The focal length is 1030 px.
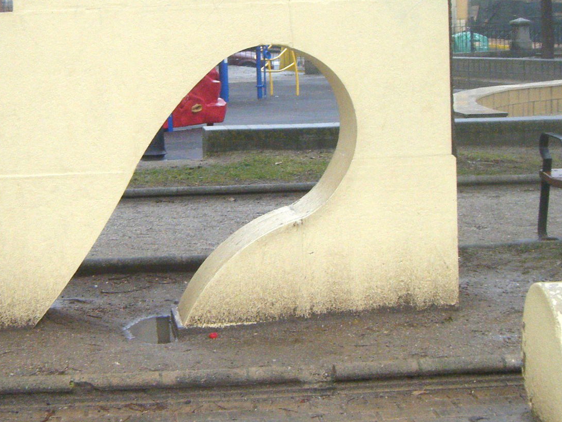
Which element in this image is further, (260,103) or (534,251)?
(260,103)

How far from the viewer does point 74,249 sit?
6374 millimetres

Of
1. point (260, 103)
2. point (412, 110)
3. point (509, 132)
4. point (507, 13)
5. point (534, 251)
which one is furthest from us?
point (507, 13)

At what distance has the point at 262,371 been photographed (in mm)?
5722

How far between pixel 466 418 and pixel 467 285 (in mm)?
2266

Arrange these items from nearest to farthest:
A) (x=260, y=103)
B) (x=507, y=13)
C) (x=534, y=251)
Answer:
(x=534, y=251), (x=260, y=103), (x=507, y=13)

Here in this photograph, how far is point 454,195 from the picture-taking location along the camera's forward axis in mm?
6714

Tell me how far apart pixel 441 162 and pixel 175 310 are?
2.00 meters

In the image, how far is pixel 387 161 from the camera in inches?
261

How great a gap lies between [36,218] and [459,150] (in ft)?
28.7

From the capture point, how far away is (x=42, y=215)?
6302mm

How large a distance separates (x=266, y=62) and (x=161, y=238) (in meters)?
19.8

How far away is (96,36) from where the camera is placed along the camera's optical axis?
6.16 m

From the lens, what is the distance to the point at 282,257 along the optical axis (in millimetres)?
6549

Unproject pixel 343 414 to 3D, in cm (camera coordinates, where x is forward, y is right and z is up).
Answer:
(531, 31, -103)

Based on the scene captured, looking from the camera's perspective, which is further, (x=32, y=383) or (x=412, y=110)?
(x=412, y=110)

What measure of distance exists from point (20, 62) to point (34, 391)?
1.96 meters

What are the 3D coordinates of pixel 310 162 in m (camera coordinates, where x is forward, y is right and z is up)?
(13.17, 0.36, 0.62)

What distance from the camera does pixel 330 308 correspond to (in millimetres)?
6680

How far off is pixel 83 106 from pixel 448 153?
91.8 inches

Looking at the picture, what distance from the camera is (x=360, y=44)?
255 inches

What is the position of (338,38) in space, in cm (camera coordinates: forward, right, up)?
(645, 35, 107)

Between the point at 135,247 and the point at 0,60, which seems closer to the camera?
the point at 0,60
